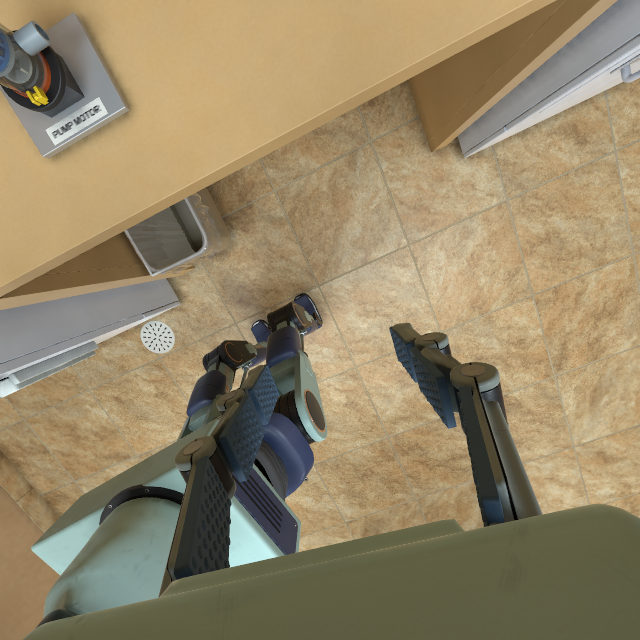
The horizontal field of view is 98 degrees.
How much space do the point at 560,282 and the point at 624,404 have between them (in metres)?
0.791

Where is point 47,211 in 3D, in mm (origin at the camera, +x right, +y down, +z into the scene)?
(-435, -173, 439)

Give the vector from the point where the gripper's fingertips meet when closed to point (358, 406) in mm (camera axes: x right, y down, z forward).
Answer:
(199, 432, 1313)

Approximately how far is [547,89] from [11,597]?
3.054 m

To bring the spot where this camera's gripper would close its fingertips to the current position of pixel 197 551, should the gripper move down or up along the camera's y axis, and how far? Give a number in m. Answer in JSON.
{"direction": "down", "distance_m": 0.028}

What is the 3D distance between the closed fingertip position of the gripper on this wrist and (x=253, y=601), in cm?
13.1

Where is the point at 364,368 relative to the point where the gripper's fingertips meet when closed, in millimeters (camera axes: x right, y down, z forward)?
(222, 218, 1256)

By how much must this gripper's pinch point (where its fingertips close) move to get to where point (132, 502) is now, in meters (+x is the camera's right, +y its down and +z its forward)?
(-0.222, 0.176, 0.147)

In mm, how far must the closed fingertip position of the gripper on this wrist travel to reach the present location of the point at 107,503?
368

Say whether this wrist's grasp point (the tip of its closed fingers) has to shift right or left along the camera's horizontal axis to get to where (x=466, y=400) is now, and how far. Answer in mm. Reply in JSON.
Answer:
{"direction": "right", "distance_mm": 39}

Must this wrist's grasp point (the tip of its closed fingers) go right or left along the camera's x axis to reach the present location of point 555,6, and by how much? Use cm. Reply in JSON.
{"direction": "right", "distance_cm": 42.8}

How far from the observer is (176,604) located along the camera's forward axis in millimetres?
40

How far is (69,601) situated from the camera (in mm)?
239

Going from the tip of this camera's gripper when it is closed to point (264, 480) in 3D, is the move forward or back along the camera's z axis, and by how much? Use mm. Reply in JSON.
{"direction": "forward", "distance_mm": 236}

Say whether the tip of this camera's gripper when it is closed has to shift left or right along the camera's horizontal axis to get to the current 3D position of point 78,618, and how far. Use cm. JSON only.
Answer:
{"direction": "left", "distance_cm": 4.6}

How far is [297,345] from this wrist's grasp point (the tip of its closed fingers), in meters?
0.531

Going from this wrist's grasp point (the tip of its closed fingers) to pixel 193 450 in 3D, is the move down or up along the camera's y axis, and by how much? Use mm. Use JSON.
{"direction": "down", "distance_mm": 19}

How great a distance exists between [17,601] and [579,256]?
328.3cm

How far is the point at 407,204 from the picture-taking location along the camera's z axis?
4.001 feet

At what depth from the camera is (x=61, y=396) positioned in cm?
150.4
